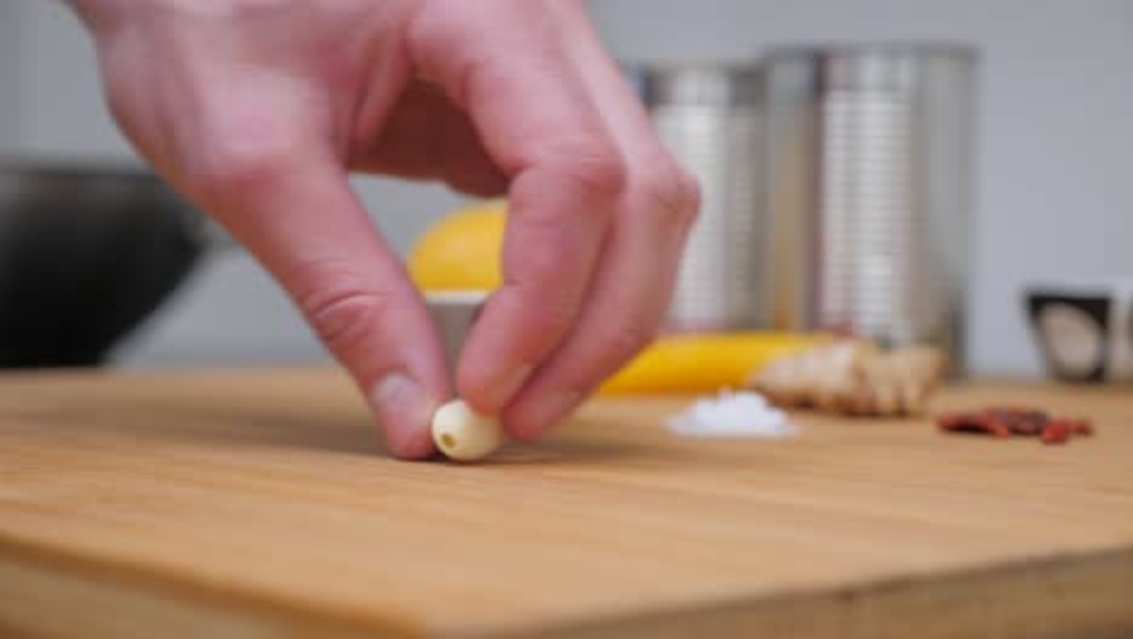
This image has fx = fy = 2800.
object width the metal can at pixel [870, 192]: 7.1 cm
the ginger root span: 5.4 cm
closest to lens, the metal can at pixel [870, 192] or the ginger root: the ginger root
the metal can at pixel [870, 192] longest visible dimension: 10.2 cm
